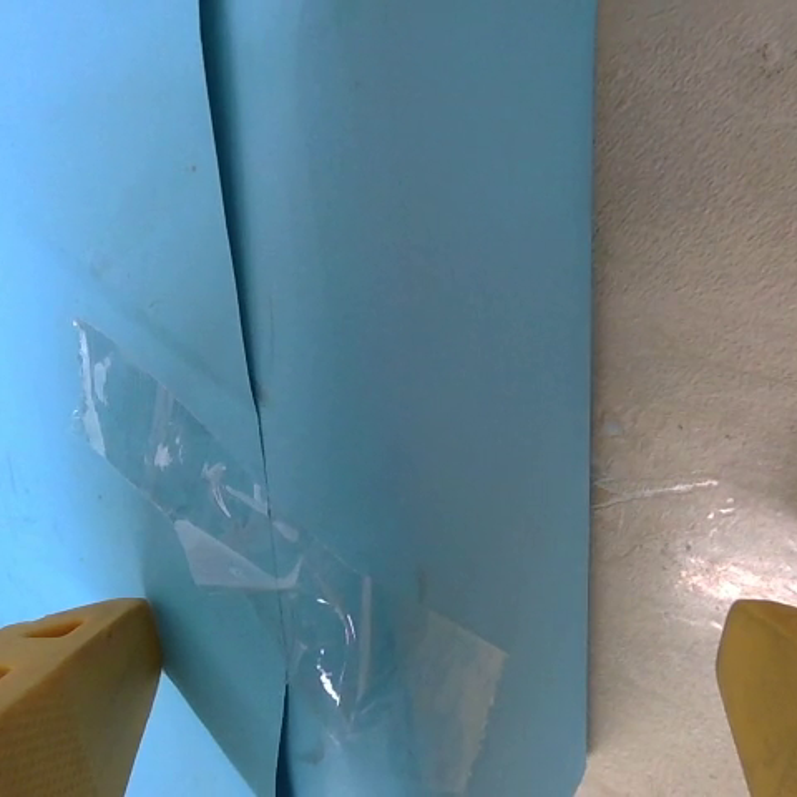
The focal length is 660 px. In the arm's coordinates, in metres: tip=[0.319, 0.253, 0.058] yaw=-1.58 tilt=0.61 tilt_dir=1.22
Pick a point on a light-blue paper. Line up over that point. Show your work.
Light-blue paper: at (384, 156)
Where the gripper would land: (552, 525)
Offset right in the image ≈ -0.029 m
Offset up in the image ≈ 0.067 m
Image right, in the arm's axes = (cos(yaw), sin(yaw)) = (cos(-1.58), sin(-1.58)) = (-0.009, -1.000)
Image up, in the arm's axes = (-sin(yaw), cos(yaw)) = (1.000, -0.009)
Move = offset right × image right + offset up × image up = -0.029 × (-0.009, -1.000) + 0.067 × (1.000, -0.009) = (0.067, 0.028) m
Target = tip + move = (0.319, 0.253) + (0.067, 0.028) = (0.386, 0.281) m
Distance to move = √(0.067² + 0.028²) = 0.073 m
Lined up before the move (within 0.02 m)? 0.073 ≥ 0.02, so no
